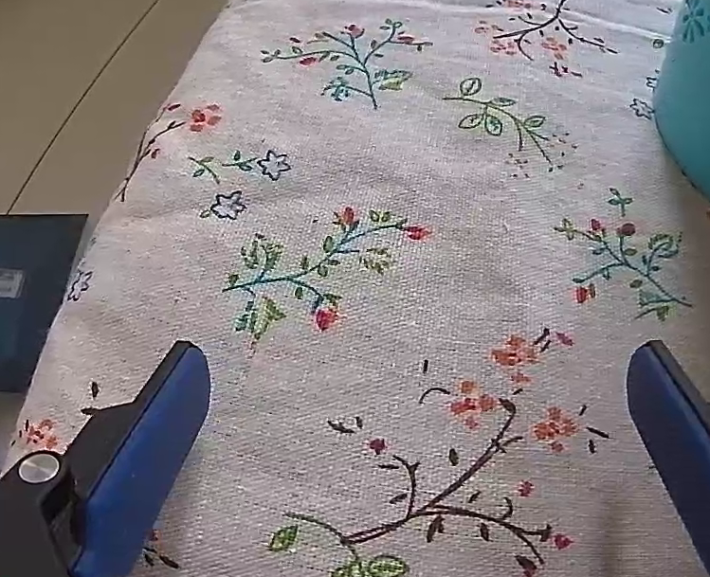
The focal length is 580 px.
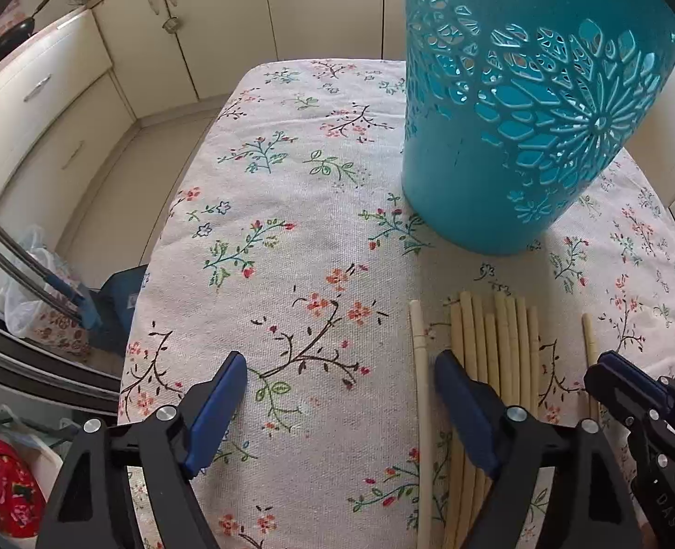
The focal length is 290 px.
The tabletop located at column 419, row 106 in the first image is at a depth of 17.5 cm.
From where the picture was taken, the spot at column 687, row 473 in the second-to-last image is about 8.3 cm away.
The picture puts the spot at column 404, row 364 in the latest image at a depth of 11.7 cm.
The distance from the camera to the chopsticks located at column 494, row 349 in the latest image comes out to 11.6 cm.
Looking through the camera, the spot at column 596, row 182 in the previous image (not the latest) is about 16.1 cm away.
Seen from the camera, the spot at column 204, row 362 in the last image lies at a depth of 11.9 cm.
